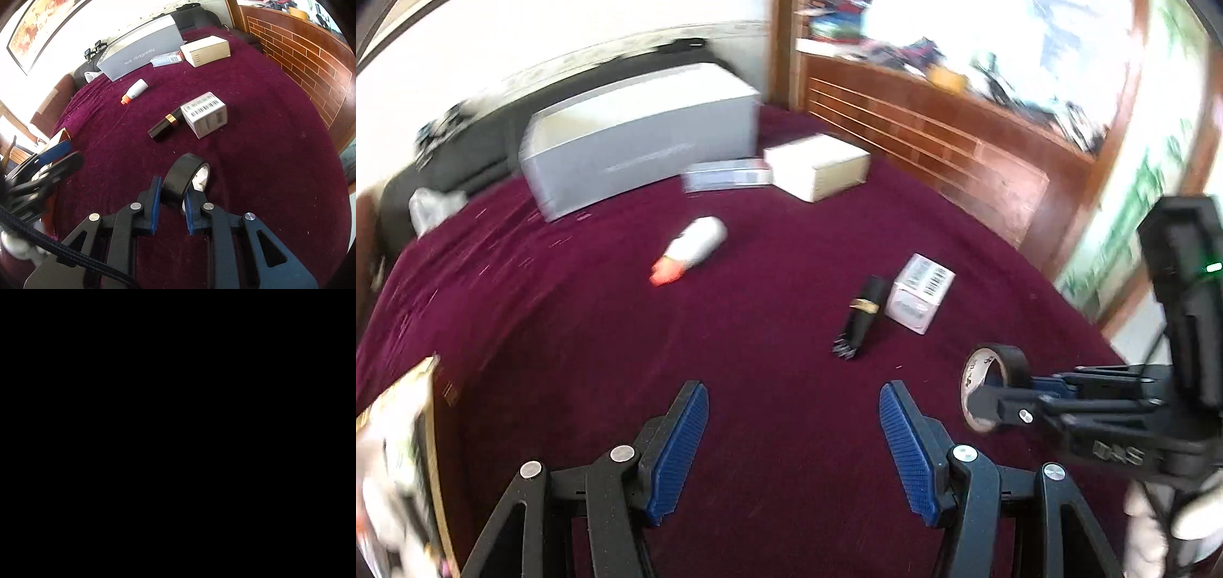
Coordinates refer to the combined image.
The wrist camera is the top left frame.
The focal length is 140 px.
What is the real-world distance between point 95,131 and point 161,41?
12.22 inches

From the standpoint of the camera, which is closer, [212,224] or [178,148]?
[212,224]

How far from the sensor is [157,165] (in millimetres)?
180

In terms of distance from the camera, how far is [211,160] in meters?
0.154

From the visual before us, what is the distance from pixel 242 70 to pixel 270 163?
19.3 centimetres

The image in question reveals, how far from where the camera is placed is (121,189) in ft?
0.601

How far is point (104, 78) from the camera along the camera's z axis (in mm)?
508

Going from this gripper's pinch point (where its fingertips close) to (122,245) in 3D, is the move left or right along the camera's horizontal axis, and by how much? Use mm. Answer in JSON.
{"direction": "left", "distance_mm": 23}

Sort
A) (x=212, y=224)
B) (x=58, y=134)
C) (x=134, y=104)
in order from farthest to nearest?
1. (x=58, y=134)
2. (x=134, y=104)
3. (x=212, y=224)

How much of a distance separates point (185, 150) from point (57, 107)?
5.677ft

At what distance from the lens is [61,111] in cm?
120.9

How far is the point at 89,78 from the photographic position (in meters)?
1.097

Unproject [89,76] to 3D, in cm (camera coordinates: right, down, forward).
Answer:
(-82.5, -71.1, 107.5)

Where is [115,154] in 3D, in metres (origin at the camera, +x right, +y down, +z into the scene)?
(-0.096, 0.014, 0.225)

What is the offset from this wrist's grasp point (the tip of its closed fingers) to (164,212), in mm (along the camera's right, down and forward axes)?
(-8, 38, 14)

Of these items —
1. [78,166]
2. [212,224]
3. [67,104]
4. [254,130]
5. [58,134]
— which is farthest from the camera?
[67,104]

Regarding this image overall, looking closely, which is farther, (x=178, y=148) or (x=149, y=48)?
(x=149, y=48)

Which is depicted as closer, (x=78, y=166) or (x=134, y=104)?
(x=78, y=166)

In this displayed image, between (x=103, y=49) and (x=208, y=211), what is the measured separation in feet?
5.797

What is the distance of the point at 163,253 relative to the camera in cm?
11.6

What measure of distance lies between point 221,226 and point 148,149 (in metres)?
0.157

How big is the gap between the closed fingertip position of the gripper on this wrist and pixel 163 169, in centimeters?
4.7

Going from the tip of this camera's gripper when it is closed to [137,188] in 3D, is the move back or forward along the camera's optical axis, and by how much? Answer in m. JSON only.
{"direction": "forward", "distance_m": 0.045}

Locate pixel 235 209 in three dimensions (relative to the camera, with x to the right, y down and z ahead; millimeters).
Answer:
(65, 63, 117)

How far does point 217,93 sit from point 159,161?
14.4 cm

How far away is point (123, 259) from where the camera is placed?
0.040m

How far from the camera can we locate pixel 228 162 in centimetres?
14.5
